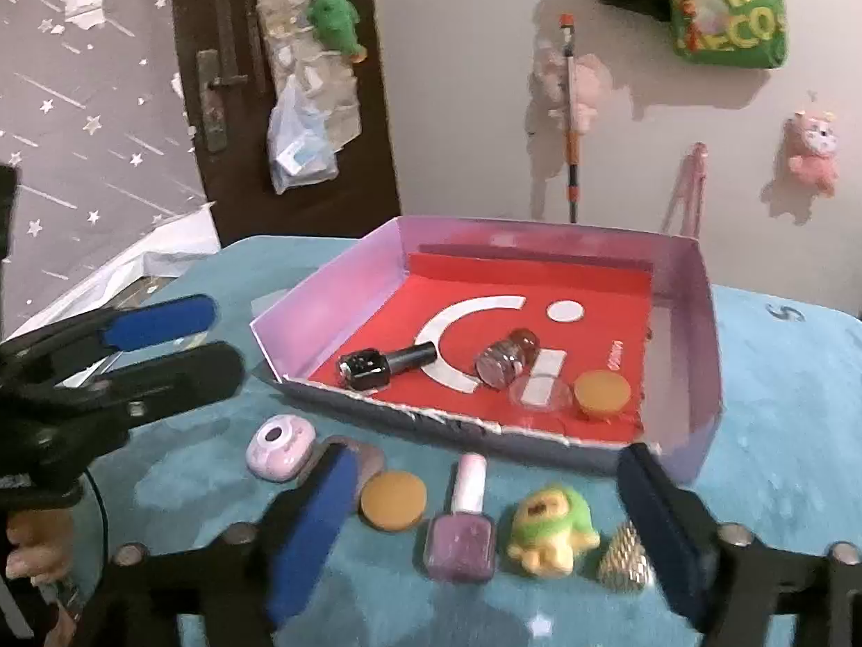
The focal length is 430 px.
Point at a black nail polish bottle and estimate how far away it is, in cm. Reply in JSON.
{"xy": [380, 366], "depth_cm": 30.7}
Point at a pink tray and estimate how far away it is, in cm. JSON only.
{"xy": [339, 286], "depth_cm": 37.4}
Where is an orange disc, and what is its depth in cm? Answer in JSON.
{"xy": [603, 394], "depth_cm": 27.0}
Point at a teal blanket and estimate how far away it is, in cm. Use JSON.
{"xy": [797, 446], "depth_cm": 22.9}
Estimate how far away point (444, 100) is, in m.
1.284
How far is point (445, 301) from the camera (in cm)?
41.7
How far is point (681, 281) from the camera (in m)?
0.371
